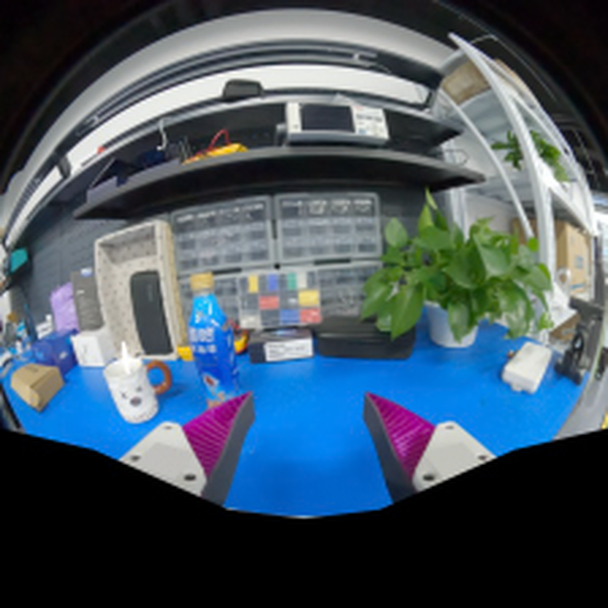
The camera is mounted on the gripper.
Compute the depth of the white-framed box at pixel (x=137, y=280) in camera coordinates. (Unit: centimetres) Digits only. 48.1
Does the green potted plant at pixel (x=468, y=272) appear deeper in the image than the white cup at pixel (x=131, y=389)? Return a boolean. True
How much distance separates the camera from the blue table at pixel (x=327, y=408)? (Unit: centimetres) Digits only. 34.5
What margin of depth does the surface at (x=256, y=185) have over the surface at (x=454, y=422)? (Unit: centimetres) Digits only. 40.2
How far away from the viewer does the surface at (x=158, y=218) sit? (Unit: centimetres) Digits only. 54.5
